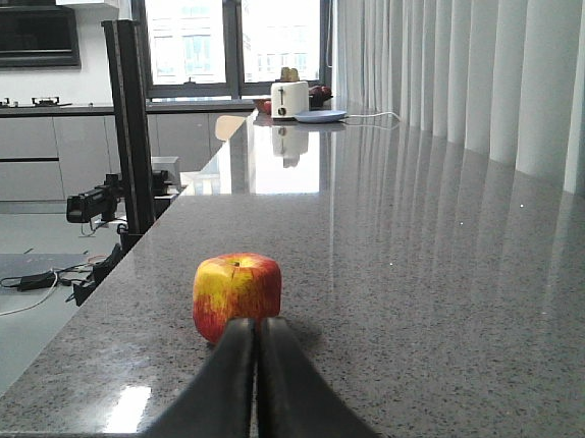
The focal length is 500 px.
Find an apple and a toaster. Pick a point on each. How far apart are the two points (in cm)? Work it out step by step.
Apple: at (237, 290), depth ≈ 36.0 cm
Toaster: at (289, 99), depth ≈ 226.9 cm
Gap in the image plane ≈ 65.0 cm
Depth gap = 226.9 − 36.0 = 190.9 cm
Distance = √(gap in the image plane² + depth gap²) = √(65.0² + 190.9²) = 201.7 cm
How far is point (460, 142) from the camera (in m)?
1.40
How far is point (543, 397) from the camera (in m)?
0.32
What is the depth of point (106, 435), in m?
0.30
